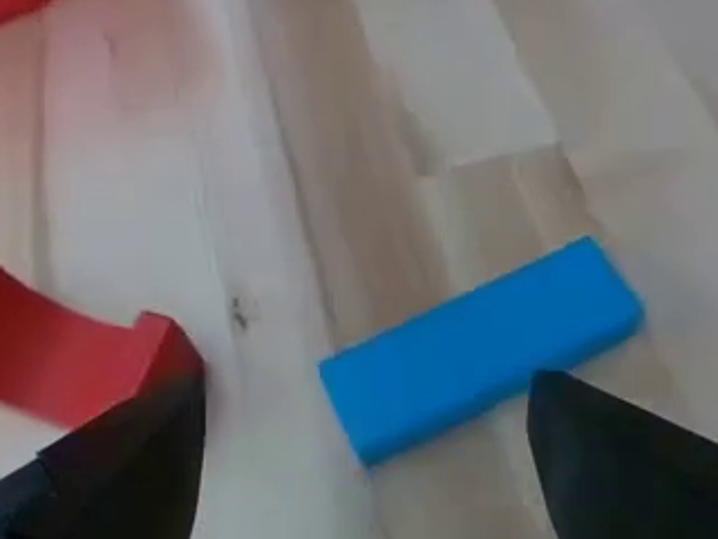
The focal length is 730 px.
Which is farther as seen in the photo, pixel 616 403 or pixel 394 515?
pixel 394 515

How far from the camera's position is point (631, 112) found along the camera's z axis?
0.723ft

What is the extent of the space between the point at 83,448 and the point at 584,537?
0.196 ft

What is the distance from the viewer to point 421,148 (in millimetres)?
220

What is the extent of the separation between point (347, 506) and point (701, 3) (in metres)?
0.19

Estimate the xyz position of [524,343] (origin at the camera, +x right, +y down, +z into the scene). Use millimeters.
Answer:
(39, 17, 174)

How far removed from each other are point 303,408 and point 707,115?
0.474 feet

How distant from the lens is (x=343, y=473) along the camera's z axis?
178 mm

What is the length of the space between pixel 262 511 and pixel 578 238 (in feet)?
0.34

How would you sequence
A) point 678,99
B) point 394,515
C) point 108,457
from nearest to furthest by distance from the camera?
1. point 108,457
2. point 394,515
3. point 678,99

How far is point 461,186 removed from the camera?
0.21 meters

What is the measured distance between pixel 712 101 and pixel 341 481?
154mm

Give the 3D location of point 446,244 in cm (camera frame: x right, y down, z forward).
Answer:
(2.4, -0.7, 20.5)

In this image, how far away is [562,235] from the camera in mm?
203

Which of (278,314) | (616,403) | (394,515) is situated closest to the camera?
(616,403)

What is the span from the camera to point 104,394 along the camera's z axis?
162mm

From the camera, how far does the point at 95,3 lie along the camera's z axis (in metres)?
0.26

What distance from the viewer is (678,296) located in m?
0.19

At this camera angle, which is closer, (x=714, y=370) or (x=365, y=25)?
(x=714, y=370)

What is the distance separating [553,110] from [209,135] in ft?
0.35

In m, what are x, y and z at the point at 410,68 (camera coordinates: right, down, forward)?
(0.016, -0.065, 0.235)

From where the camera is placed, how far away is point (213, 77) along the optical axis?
0.24 meters

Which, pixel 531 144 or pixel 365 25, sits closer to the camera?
pixel 531 144
